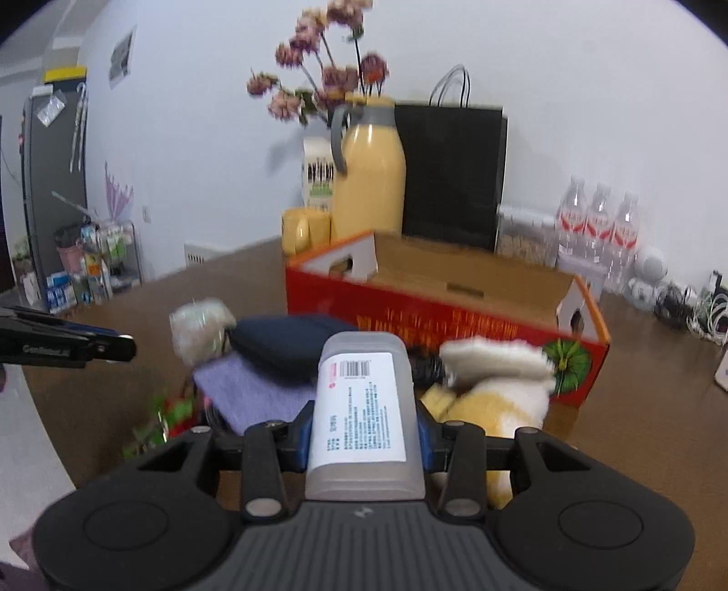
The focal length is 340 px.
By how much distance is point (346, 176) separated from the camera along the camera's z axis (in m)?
0.564

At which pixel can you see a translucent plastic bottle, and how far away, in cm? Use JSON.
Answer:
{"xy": [364, 400], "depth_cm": 10.9}

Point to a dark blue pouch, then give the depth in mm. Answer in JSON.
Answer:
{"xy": [291, 346], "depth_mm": 222}

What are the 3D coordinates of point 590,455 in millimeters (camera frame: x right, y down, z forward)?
(182, 103, 216)

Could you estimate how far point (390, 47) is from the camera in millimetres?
628

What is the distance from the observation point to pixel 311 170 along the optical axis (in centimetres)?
67.8

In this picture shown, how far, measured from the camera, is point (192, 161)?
3.632ft

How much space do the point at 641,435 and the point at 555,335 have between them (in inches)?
5.57

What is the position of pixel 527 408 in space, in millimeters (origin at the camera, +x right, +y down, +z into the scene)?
(104, 52, 197)

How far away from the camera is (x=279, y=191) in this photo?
3.169 feet

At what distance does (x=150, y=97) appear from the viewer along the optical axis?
1101 mm

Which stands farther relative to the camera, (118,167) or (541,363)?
(118,167)

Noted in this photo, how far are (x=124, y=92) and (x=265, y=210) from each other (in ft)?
4.681

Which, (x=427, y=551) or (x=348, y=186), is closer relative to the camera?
(x=427, y=551)

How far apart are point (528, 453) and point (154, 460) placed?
0.095 metres

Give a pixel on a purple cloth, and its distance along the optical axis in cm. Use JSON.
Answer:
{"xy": [255, 391], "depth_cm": 22.3}

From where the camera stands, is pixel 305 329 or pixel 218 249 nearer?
pixel 305 329

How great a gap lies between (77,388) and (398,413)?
1.087 ft

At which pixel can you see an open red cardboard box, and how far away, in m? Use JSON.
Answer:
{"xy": [455, 314], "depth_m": 0.285}

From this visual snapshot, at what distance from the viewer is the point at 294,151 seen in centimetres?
88.7

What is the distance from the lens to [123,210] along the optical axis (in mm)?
1534
